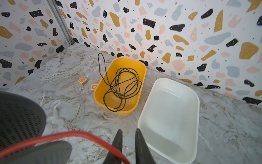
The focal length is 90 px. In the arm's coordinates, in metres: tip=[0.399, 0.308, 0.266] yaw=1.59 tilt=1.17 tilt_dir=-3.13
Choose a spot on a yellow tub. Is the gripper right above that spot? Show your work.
Yellow tub: pixel (143, 79)
Where the gripper would land: (127, 154)
Gap right in the picture ~ 0.061 m
Gap up in the picture ~ 0.220 m
Picture right, in the arm's axes = (cos(yaw), sin(yaw)) = (cos(1.59), sin(1.59)) = (-0.019, 1.000)
Picture up, in the arm's axes = (-sin(yaw), cos(yaw)) = (-1.000, -0.019)
Move = gap right * picture right + gap up * picture up = 0.061 * (-0.019, 1.000) + 0.220 * (-1.000, -0.019) = (-0.221, 0.057) m
Goal = tip + move = (0.399, 0.308) + (-0.221, 0.057) = (0.178, 0.365) m
Distance to move = sqrt((-0.221)**2 + 0.057**2) = 0.228 m
Lined up (within 0.02 m)? 0.228 >= 0.02, so no
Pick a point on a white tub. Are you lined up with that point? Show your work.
White tub: pixel (196, 113)
Where the gripper would land: (127, 154)
Gap right in the picture ~ 0.222 m
Gap up in the picture ~ 0.093 m
Picture right, in the arm's axes = (cos(yaw), sin(yaw)) = (cos(1.59), sin(1.59)) = (-0.019, 1.000)
Picture up, in the arm's axes = (-sin(yaw), cos(yaw)) = (-1.000, -0.019)
Move = gap right * picture right + gap up * picture up = 0.222 * (-0.019, 1.000) + 0.093 * (-1.000, -0.019) = (-0.097, 0.220) m
Goal = tip + move = (0.399, 0.308) + (-0.097, 0.220) = (0.302, 0.528) m
Distance to move = sqrt((-0.097)**2 + 0.220**2) = 0.240 m
Lined up (within 0.02 m)? 0.240 >= 0.02, so no
